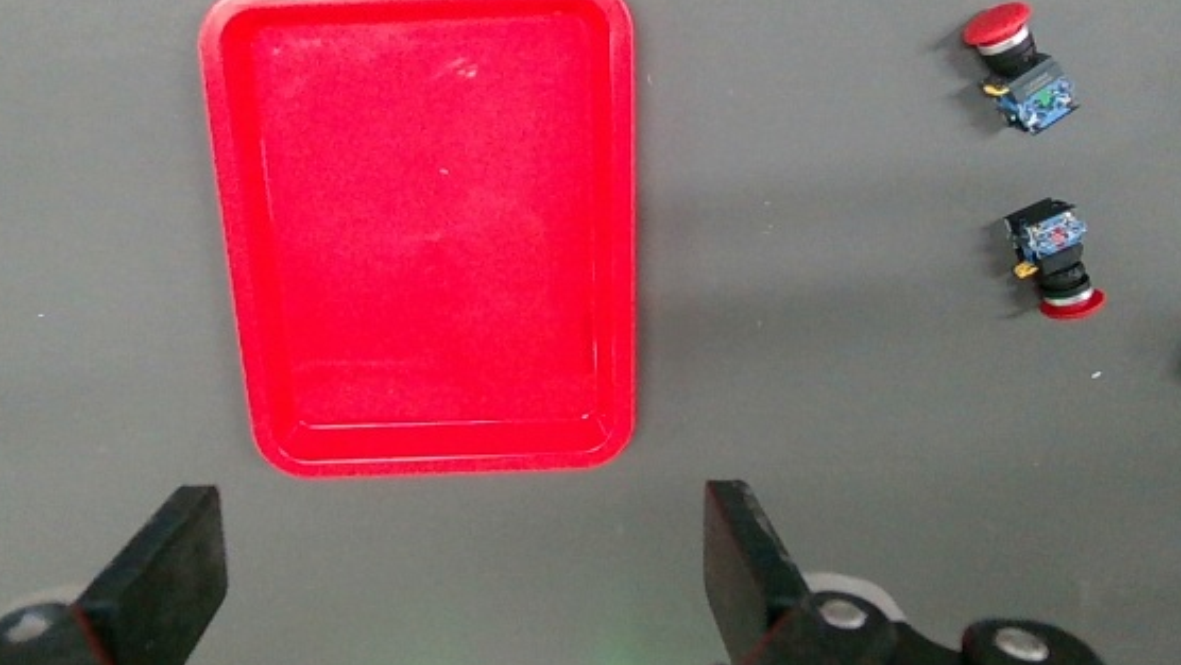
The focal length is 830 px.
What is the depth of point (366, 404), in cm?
58.9
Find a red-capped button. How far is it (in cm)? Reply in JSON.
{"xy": [990, 26], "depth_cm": 50.7}
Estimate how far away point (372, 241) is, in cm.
55.7
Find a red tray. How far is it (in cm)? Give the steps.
Location: (423, 141)
Edges: (226, 237), (634, 218)
Apparent size = sqrt((634 - 226)^2 + (237 - 218)^2) = 408 px
True size ≈ 26.6 cm
Distance from the camera = focal length * true size / apparent size = 830 * 26.6 / 408 = 54.1 cm
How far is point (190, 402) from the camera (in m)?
0.59
